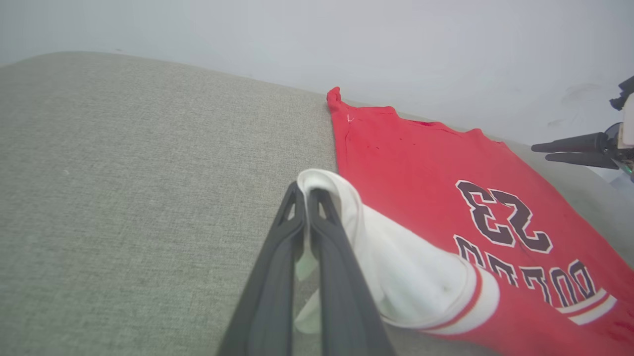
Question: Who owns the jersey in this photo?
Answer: I can't tell from the photo who owns it.

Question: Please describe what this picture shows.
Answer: A dark two-fingered gripper holds a white-trimmed part of a red jersey with dark, white-outlined lettering, which lies on a grey surface in front of a pale wall, with another dark gripper at the right edge.

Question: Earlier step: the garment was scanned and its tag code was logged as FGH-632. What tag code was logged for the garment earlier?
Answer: FGH-632

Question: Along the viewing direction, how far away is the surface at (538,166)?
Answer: approx. 39.1 cm

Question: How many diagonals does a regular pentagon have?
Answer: A regular pentagon has five diagonals.

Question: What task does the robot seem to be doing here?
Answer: It seems to be handling or folding a sports jersey on a flat surface.

